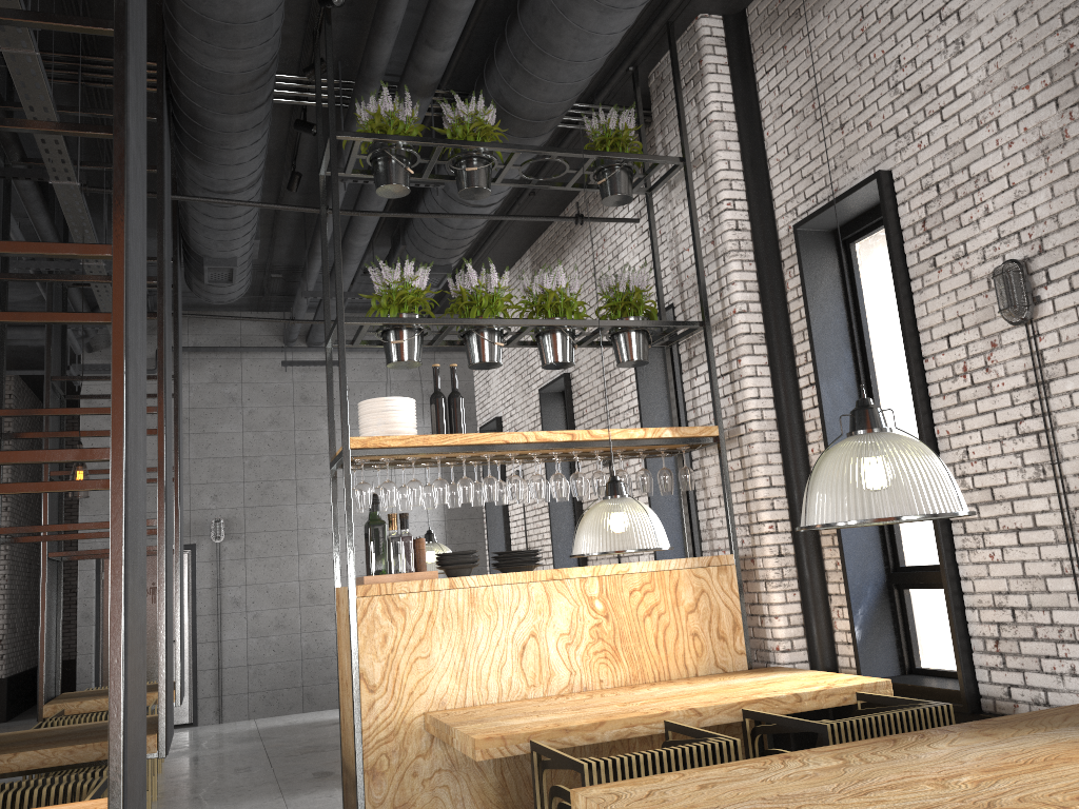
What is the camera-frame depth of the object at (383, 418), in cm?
543.9
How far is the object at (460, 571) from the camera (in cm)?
538.7
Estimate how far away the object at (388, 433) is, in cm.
542.2
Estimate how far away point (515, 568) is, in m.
5.468
